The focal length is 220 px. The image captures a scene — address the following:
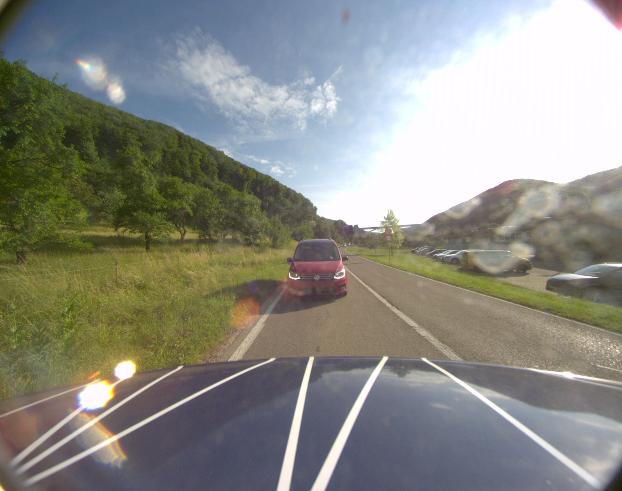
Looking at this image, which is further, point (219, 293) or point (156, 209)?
point (156, 209)

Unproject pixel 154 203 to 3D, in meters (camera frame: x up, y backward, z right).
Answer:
(3.78, -18.61, -13.43)

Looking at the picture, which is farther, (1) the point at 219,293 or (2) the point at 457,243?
(2) the point at 457,243

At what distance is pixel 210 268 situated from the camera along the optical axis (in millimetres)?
13610

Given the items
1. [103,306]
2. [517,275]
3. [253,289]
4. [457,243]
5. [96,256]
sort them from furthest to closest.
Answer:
[457,243]
[517,275]
[96,256]
[253,289]
[103,306]

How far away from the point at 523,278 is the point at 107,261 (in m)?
28.8

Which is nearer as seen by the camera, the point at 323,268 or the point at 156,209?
the point at 323,268

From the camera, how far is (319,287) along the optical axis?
574 cm

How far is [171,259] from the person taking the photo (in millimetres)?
15534

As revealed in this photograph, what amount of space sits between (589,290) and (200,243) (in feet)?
96.5

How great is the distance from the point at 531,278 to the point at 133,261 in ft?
91.3

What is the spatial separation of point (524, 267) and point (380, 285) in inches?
696

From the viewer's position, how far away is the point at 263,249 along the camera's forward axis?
25278 mm

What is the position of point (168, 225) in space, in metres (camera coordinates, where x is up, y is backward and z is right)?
(1.83, -17.89, -11.78)

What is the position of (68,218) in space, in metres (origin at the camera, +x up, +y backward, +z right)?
(1.68, -12.32, -13.73)

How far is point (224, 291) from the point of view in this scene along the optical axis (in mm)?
7918

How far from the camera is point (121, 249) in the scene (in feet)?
62.3

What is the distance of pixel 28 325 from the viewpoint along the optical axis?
14.1 feet

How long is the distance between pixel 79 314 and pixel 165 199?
20.4 meters

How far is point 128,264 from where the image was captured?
13470mm

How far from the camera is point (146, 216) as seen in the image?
17453mm

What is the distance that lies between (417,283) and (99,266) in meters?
16.5

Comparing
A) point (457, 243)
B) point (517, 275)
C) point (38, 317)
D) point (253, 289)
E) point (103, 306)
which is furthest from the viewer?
point (457, 243)
